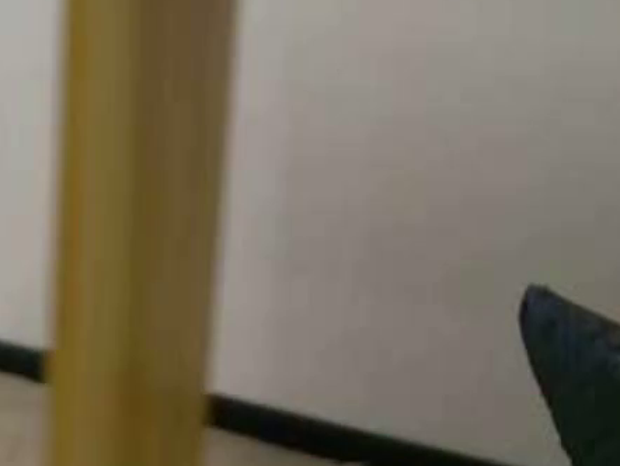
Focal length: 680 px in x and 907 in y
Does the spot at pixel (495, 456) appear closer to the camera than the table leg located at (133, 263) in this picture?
Nope.
